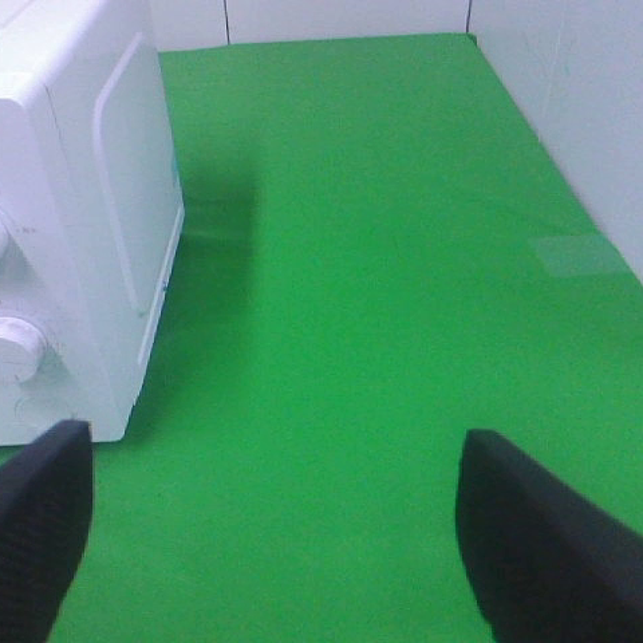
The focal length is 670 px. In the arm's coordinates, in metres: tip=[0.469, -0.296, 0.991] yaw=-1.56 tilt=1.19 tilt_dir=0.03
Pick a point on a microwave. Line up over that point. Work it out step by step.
Microwave: at (18, 201)
Spot straight below the gripper: below the picture
Offset right in the picture: about -0.131 m
Offset up in the picture: about 0.213 m
Picture right, in the arm's axes = (cos(yaw), sin(yaw)) = (cos(-1.56), sin(-1.56)) = (0.011, -1.000)
Picture up, in the arm's axes = (-sin(yaw), cos(yaw)) = (1.000, 0.011)
Move = offset right * picture right + offset up * picture up = -0.131 * (0.011, -1.000) + 0.213 * (1.000, 0.011) = (0.212, 0.133) m
New position = tip + move = (0.469, -0.296) + (0.212, 0.133) = (0.681, -0.163) m
Length of the move = sqrt(0.212^2 + 0.133^2) = 0.250 m
Lined up to begin with (within 0.02 m)? 0.250 >= 0.02, so no
